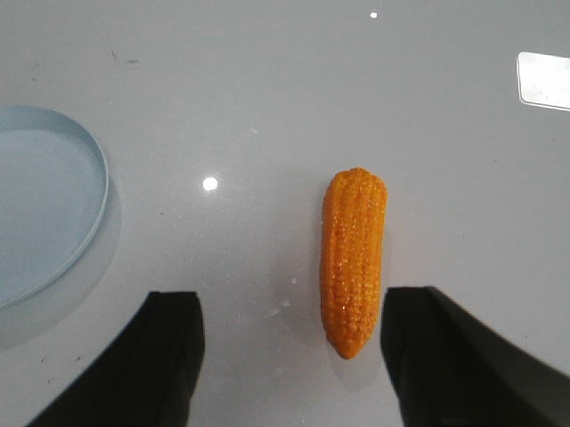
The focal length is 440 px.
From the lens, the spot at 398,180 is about 36.8 cm away.
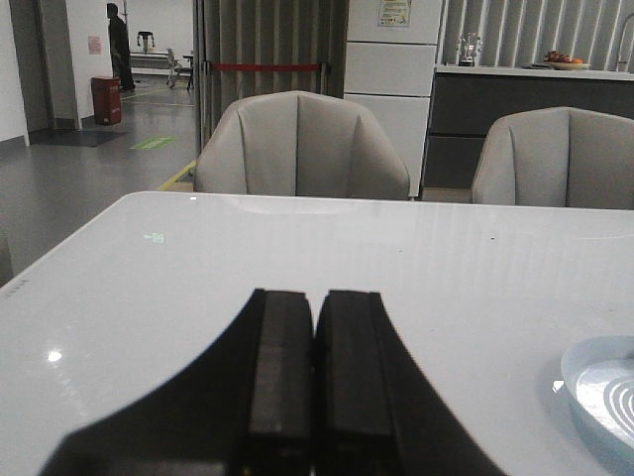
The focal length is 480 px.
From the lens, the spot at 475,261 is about 66.4 cm away.
